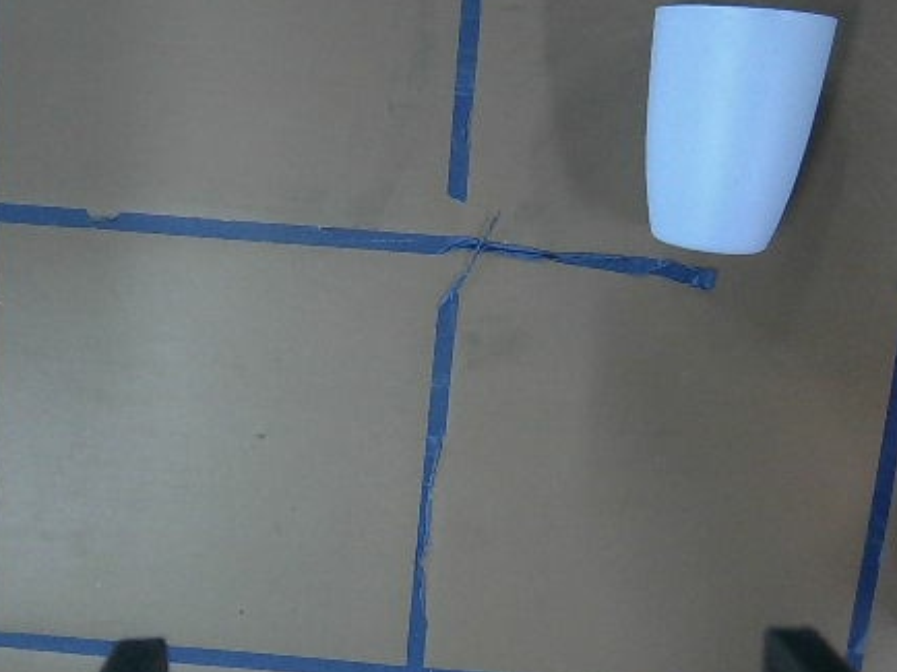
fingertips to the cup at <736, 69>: 0.328 m
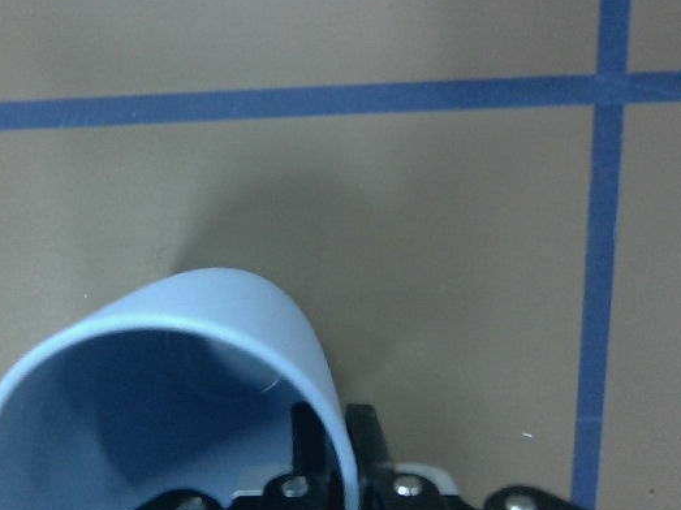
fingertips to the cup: 0.081 m
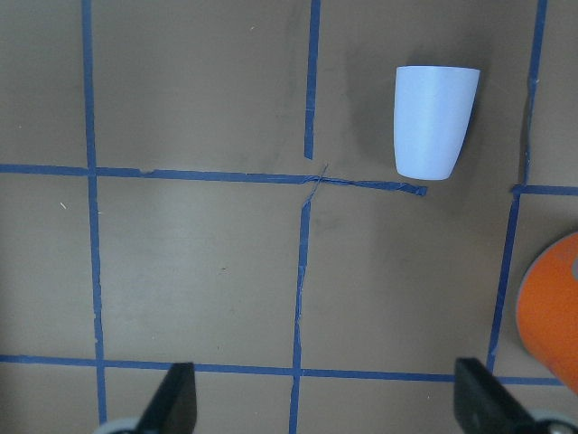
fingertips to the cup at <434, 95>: 0.311 m
